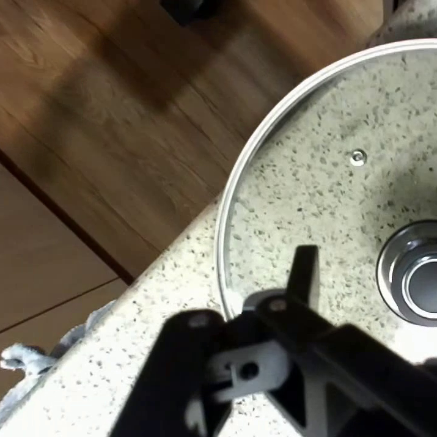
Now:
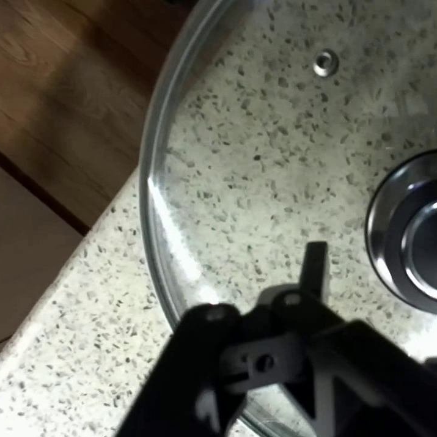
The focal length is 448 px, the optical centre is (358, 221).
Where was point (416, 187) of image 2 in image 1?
[413, 245]
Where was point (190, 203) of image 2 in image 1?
[248, 237]
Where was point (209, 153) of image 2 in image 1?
[266, 204]
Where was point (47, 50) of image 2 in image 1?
[55, 55]
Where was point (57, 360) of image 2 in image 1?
[131, 345]
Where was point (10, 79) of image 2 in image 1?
[14, 79]
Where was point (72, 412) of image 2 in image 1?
hidden
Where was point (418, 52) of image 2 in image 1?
[416, 150]
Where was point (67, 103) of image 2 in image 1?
[70, 106]
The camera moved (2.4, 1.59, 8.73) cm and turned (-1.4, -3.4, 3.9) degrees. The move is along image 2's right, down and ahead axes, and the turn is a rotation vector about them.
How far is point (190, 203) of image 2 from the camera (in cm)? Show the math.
Same point in image 1: (248, 237)
Lens distortion: small
Without the rotation = (248, 237) rotated by (1.4, 3.4, -3.9) degrees = (277, 232)
Shift in x = 277 - 190 = 87 px
Pixels from centre = 277 - 358 = -81 px
Depth = (focal length · move right - pixels from centre · move ahead) / shift = (448 · 2.4 - (-81) · 8.73) / 87 = (1075.2 - (-707.13)) / 87 = 1782.33 / 87 = 20.5 cm
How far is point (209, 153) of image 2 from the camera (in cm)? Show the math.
Same point in image 1: (266, 204)
Lens distortion: small
Without the rotation = (266, 204) rotated by (1.4, 3.4, -3.9) degrees = (292, 199)
Shift in x = 292 - 209 = 83 px
Pixels from centre = 292 - 358 = -66 px
Depth = (focal length · move right - pixels from centre · move ahead) / shift = (448 · 2.4 - (-66) · 8.73) / 83 = (1075.2 - (-576.18)) / 83 = 1651.38 / 83 = 19.9 cm
